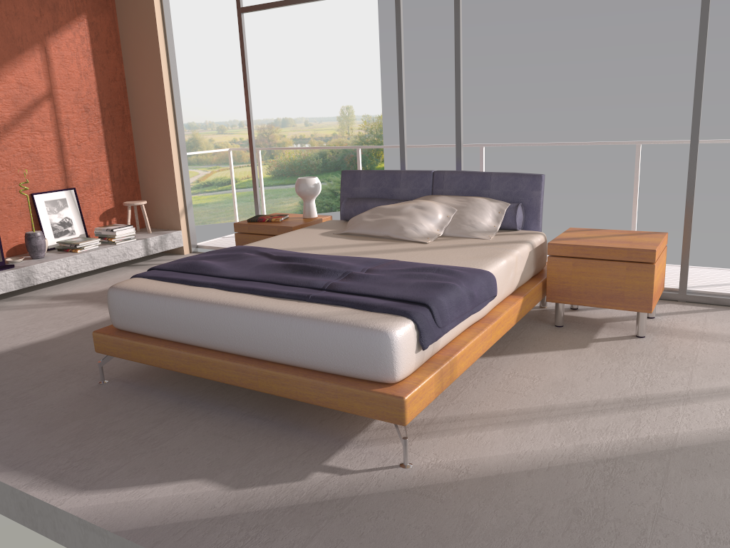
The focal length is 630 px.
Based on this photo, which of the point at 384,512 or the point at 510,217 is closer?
the point at 384,512

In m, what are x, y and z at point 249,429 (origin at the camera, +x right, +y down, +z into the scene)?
(-0.54, 0.73, 2.96)

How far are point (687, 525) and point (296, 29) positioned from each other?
23401 mm

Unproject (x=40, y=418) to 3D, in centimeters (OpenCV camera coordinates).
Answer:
(-163, 73, 318)

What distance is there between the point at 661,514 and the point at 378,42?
24042mm

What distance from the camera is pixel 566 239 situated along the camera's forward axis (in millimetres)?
4048

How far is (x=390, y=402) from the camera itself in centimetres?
254

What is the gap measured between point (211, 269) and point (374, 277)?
97 cm

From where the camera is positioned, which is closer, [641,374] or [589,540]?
[589,540]

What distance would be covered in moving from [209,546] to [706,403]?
2.33 metres

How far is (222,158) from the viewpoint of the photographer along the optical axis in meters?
23.2

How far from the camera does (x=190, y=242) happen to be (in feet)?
22.8

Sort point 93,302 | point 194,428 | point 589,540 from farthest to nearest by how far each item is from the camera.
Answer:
point 93,302 → point 194,428 → point 589,540

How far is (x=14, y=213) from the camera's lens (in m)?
5.87

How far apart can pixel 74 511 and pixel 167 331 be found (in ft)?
3.41

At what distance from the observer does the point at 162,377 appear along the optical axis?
3.62m

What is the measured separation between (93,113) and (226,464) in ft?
16.5

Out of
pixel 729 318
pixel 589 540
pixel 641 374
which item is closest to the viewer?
pixel 589 540

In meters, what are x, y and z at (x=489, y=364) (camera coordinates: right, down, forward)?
(0.70, 0.51, 3.58)

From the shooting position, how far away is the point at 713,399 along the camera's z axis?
120 inches

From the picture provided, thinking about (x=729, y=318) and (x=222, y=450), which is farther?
(x=729, y=318)

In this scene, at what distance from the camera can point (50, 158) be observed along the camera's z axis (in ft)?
20.1

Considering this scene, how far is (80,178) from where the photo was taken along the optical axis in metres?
6.42
